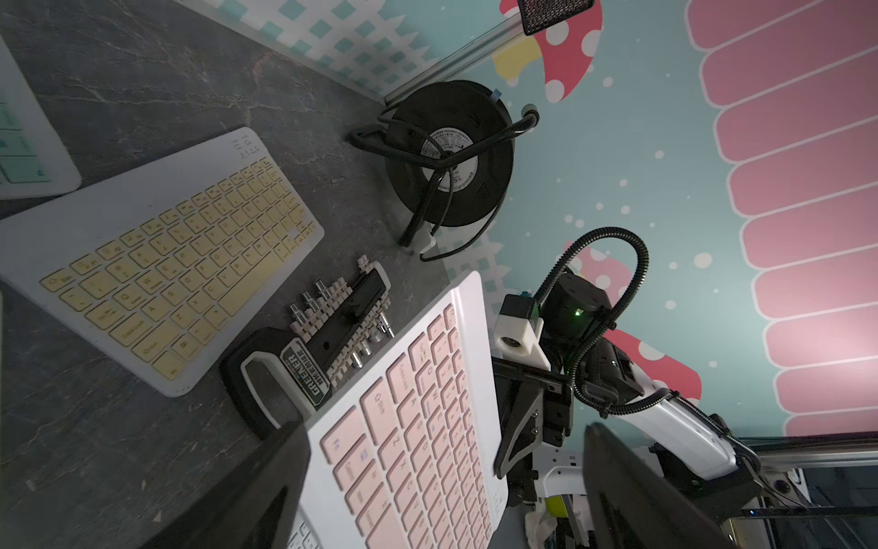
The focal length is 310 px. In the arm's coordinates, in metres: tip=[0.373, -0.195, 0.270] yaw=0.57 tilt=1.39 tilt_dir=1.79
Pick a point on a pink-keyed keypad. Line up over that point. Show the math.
Pink-keyed keypad: pixel (400, 449)
Going straight down, the gripper lands at: (82, 495)
Error right in the picture ≈ 0.059 m
Error up in the picture ≈ 0.014 m
Picture right, in the arm's axes = (cos(yaw), sin(yaw)) = (cos(0.57), sin(0.57)) = (0.842, 0.540)
Picture up, in the arm's axes = (-sin(yaw), cos(yaw)) = (-0.540, 0.842)
Move = error right · picture right + error up · picture up = 0.059 · (0.842, 0.540) + 0.014 · (-0.540, 0.842) = (0.042, 0.044) m
New position = tip + move = (0.373, -0.195) + (0.042, 0.044) = (0.415, -0.151) m
Length of the move = √(0.042² + 0.044²) = 0.061 m
Lined up before moving (within 0.02 m)? 0.061 ≥ 0.02, so no
